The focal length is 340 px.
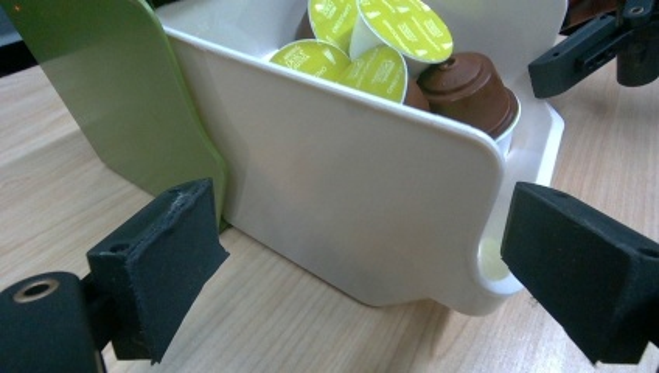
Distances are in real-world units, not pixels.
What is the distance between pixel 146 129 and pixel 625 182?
292 millimetres

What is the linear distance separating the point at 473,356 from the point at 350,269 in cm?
6.6

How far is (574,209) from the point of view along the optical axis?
6.9 cm

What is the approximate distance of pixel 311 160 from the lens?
0.355 ft

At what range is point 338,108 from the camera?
0.09m

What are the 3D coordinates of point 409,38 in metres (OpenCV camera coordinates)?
(0.037, -0.069, 0.155)

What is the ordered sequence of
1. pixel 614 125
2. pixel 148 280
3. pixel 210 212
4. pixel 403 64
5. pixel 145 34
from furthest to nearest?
pixel 614 125
pixel 403 64
pixel 145 34
pixel 210 212
pixel 148 280

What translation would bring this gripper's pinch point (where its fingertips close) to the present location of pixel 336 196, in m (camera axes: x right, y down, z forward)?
(-0.007, -0.004, 0.000)

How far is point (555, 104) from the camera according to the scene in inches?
11.41

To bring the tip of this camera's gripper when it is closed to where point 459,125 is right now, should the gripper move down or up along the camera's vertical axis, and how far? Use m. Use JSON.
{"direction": "up", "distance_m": 0.021}

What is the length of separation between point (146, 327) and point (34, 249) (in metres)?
0.19

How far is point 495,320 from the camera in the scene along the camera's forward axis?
0.16 meters

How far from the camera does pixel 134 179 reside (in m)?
0.22

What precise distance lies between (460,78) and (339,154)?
0.303 ft

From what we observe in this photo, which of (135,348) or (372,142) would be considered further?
(372,142)

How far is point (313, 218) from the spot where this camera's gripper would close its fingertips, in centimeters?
2.8

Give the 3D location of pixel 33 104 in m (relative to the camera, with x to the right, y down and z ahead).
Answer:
(-0.272, -0.075, 0.308)

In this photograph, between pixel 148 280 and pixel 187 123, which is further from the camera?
pixel 187 123

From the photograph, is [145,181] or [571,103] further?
[571,103]

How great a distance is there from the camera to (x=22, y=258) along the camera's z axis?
188 mm

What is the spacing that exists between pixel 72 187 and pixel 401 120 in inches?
9.59

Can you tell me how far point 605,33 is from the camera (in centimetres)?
16.0

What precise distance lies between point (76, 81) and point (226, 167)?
0.10 m

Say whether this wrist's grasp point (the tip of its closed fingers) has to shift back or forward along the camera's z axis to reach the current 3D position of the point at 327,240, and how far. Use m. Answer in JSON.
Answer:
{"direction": "forward", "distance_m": 0.028}

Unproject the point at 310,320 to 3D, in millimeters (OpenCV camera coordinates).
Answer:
(-9, 64, 160)

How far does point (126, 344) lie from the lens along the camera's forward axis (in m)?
0.06

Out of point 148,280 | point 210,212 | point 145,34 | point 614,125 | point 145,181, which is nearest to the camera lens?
point 148,280
